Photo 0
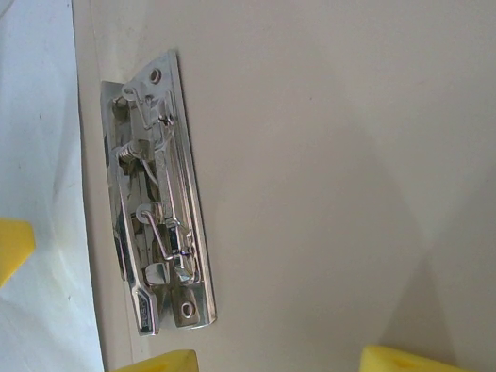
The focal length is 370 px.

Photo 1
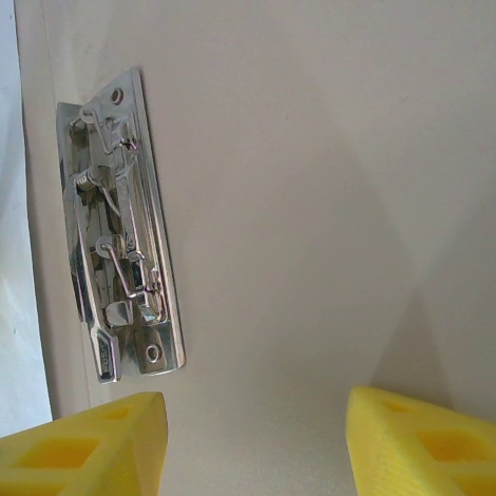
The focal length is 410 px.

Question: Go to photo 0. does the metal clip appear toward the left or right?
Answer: Left.

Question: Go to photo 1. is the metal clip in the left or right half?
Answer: Left.

